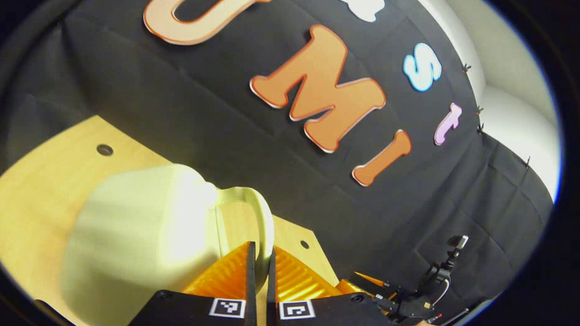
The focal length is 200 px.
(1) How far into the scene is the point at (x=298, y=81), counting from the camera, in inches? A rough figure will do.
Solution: 21 inches
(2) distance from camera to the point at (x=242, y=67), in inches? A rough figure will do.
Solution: 19 inches
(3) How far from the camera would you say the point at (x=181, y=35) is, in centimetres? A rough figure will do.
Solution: 37 centimetres
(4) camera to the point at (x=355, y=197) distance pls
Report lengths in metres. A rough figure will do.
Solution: 0.82 metres
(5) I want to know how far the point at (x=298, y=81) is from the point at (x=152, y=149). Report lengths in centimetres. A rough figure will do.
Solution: 57 centimetres
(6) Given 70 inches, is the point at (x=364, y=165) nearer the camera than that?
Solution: Yep
